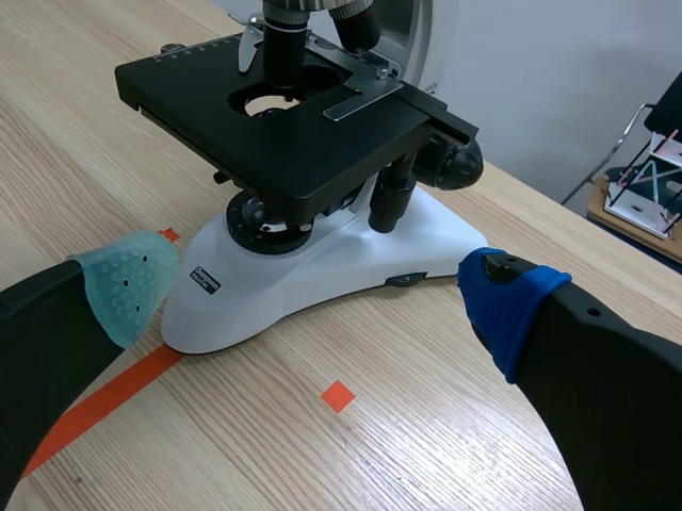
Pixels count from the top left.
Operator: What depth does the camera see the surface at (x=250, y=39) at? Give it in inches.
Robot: 10.4 inches
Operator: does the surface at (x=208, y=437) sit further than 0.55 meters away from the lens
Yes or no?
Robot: No
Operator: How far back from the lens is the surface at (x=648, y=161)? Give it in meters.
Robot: 0.967 meters
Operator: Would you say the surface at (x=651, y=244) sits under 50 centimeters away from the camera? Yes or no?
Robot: No
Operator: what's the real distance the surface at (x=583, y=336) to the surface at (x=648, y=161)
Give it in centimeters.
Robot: 113.2 centimeters
